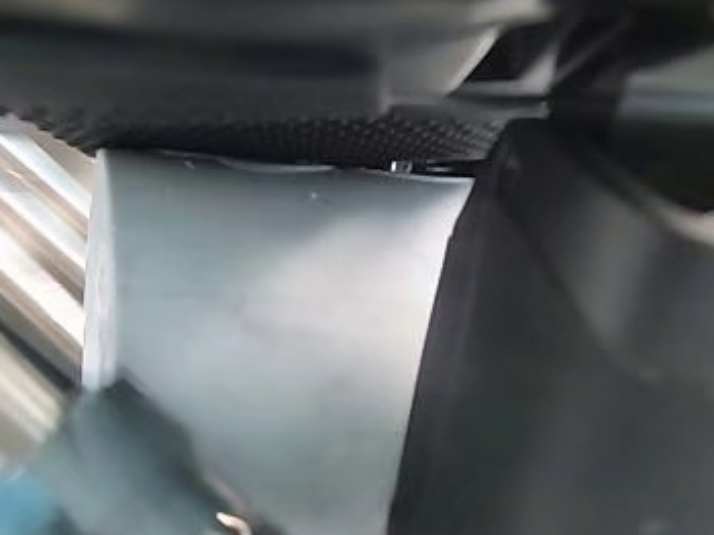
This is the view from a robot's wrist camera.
how about the spot at pixel (200, 190), is it farther than 21 cm from the camera
(Y/N)
Answer:
N
How far from the camera would you say the spot at pixel (429, 391) is in cm? Answer in a sentence.
Answer:
The camera's distance to the spot at pixel (429, 391) comes out to 6.6 cm.
Estimate the distance that separates the spot at pixel (280, 525) and the spot at pixel (200, 190). [cm] Use a full sentence.
Answer:
The distance of the spot at pixel (280, 525) from the spot at pixel (200, 190) is about 5.0 cm.
Compute the depth of the spot at pixel (194, 137) in camera coordinates. [cm] Use a full sentence.
Answer:
In this image, the depth of the spot at pixel (194, 137) is roughly 8.3 cm.
Checking: how far is the spot at pixel (329, 331) from my camera right now in cm? Use a full sentence.
Answer:
The spot at pixel (329, 331) appears at a camera distance of 8.3 cm.
how far away is the spot at pixel (229, 348) from the spot at pixel (194, 137)
[cm] Use a full sentence.
Answer:
From the spot at pixel (194, 137) to the spot at pixel (229, 348) it is 2.9 cm.
What is the depth value of the spot at pixel (484, 129) in cm? Use a full sentence.
Answer:
The estimated depth of the spot at pixel (484, 129) from the camera is 8.1 cm.
